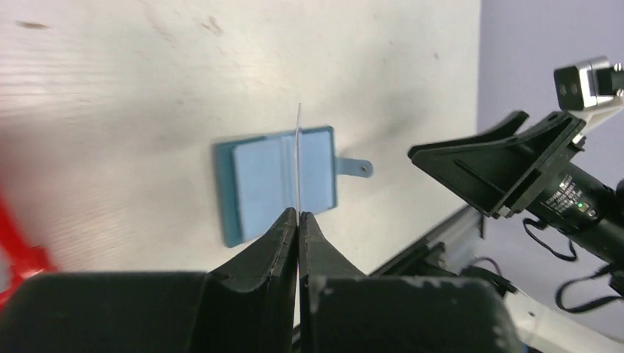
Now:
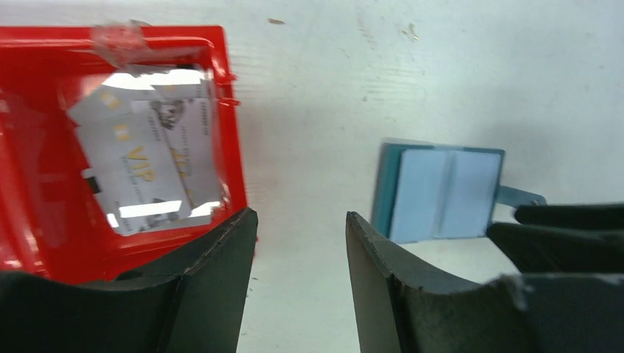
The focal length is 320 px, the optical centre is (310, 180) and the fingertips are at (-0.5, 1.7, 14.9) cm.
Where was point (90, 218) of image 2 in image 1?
out of view
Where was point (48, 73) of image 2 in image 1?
out of view
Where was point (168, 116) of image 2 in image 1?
out of view
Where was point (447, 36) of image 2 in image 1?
[252, 27]
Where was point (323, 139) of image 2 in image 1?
[141, 153]
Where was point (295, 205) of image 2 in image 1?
[128, 232]
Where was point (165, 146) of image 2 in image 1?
out of view
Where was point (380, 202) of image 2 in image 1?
[224, 204]
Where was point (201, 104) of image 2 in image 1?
out of view
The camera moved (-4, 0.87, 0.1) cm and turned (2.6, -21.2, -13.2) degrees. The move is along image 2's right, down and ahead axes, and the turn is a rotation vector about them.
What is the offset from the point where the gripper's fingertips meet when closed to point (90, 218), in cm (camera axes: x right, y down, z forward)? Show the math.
Match in image 1: out of view, so can't triangulate
Estimated depth ≈ 23.4 cm
Right of the camera ≈ -16.3 cm
Down from the camera ≈ 2.8 cm
From the fingertips = (right, down, depth) - fingertips = (-16.3, 2.8, 23.4) - (-0.5, 1.7, 14.9) = (-15.8, 1.1, 8.5) cm
Between the fingers? no
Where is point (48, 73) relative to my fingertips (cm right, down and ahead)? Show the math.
Match in image 1: out of view, so can't triangulate
Estimated depth ≈ 19.7 cm
Right of the camera ≈ -16.4 cm
Down from the camera ≈ -6.7 cm
From the fingertips = (right, down, depth) - fingertips = (-16.4, -6.7, 19.7) - (-0.5, 1.7, 14.9) = (-15.9, -8.4, 4.8) cm
Between the fingers? no
